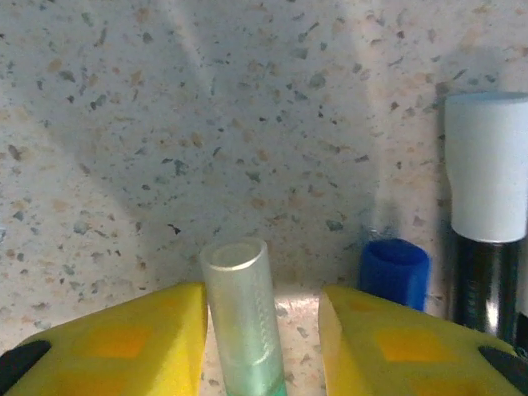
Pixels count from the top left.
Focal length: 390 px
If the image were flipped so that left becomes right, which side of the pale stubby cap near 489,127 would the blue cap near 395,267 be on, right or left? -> right
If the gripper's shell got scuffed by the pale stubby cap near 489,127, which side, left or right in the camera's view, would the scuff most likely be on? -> right
